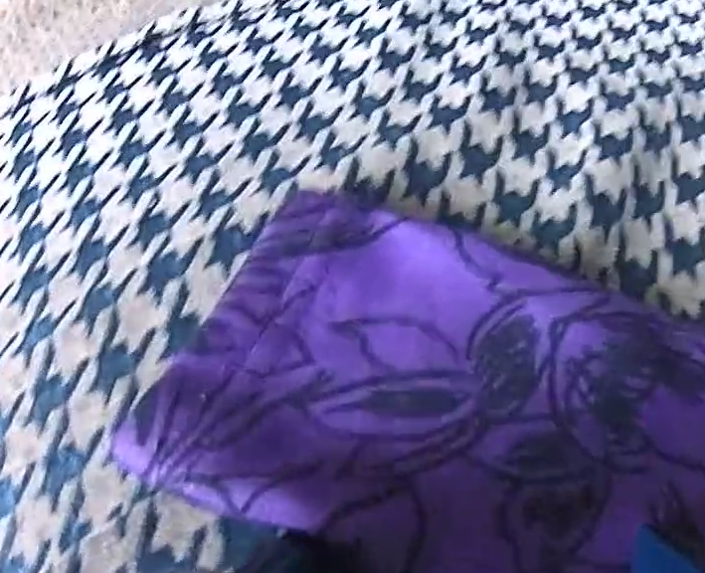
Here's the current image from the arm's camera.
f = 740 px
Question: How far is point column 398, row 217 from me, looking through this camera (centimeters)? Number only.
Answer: 21.1

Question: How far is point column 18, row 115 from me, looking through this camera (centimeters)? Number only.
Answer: 30.4

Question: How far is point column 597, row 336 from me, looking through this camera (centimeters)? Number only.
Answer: 18.0

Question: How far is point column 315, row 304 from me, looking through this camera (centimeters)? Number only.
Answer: 19.2

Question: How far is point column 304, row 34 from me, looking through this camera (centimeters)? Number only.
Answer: 32.3

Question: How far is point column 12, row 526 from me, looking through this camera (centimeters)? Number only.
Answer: 17.6

